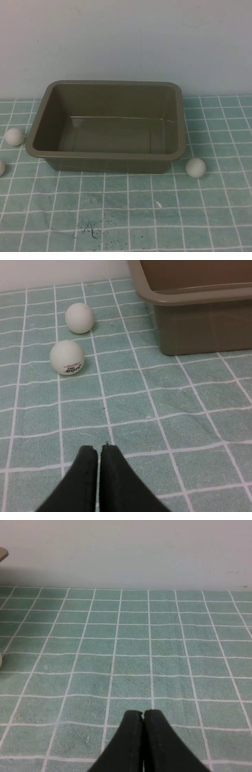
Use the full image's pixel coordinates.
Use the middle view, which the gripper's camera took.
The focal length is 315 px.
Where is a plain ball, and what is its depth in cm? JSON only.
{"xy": [79, 318], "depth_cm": 41.0}
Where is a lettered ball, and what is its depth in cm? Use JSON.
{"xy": [67, 356], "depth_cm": 34.5}
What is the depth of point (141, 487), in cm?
8.5
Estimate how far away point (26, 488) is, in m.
0.256
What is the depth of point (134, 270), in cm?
35.6
